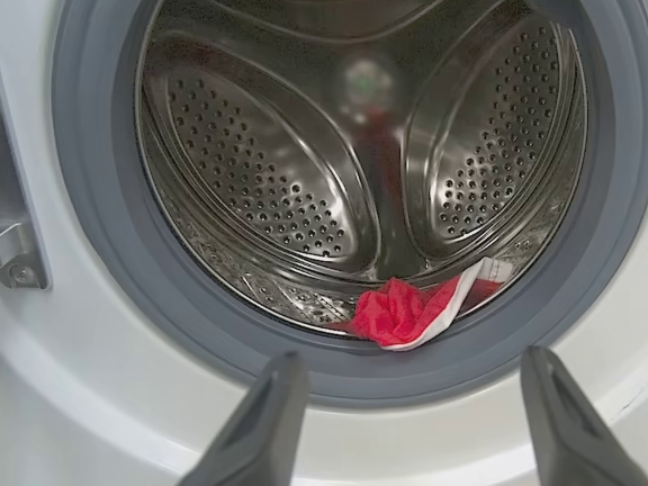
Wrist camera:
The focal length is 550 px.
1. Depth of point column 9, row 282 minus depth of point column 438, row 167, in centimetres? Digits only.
-30.9
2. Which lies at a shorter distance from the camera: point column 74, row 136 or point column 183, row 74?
point column 74, row 136
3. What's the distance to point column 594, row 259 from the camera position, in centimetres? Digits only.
32.9
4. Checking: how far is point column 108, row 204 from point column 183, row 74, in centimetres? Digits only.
38.1
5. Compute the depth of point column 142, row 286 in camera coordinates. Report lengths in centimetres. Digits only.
35.6
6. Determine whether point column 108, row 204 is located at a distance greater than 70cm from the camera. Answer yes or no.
no
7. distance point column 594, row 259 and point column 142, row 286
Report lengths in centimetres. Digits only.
28.4
